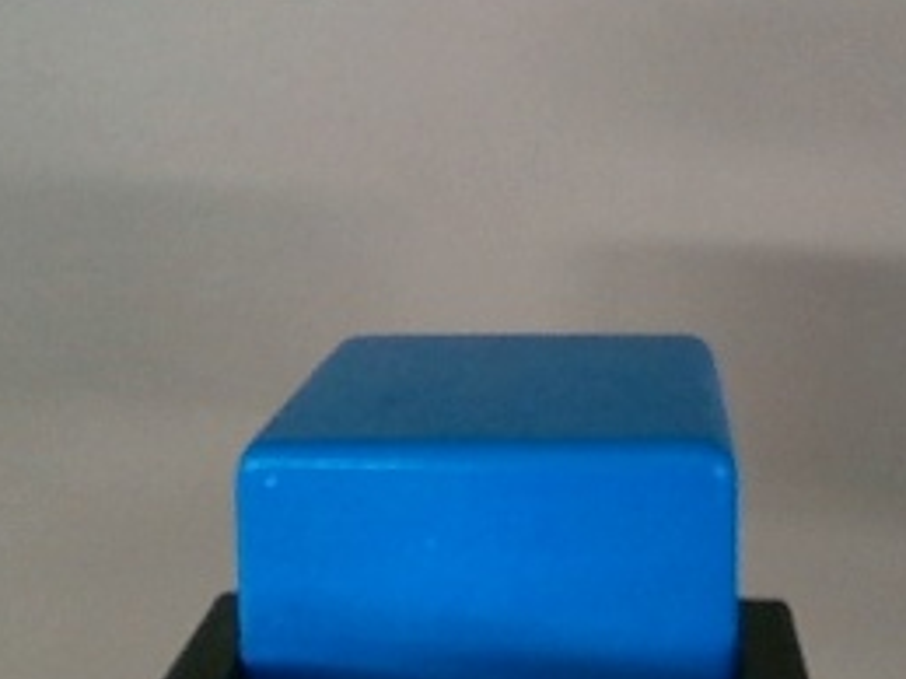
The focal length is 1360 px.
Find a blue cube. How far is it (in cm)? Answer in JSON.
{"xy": [487, 614], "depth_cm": 13.7}
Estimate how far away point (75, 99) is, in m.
0.301
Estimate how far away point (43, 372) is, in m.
0.317
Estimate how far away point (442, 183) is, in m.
0.299
